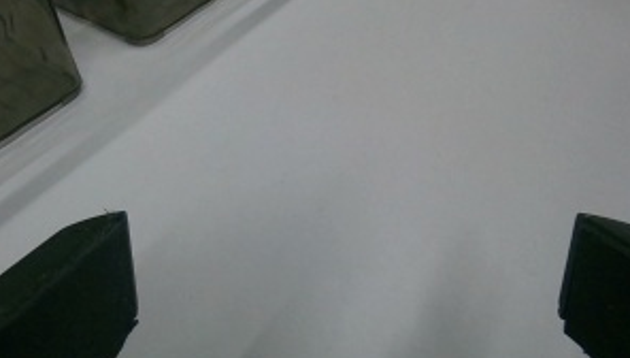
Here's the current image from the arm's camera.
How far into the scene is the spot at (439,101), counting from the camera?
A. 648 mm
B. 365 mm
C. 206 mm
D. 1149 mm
C. 206 mm
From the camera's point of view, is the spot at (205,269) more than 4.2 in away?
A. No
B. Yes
B. Yes
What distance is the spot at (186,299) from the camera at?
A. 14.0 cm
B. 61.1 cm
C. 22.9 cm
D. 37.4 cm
A. 14.0 cm
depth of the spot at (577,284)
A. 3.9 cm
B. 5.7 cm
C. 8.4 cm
C. 8.4 cm
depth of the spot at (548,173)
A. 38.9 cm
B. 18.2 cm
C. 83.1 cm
B. 18.2 cm
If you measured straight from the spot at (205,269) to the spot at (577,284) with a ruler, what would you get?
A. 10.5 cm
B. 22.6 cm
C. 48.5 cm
A. 10.5 cm
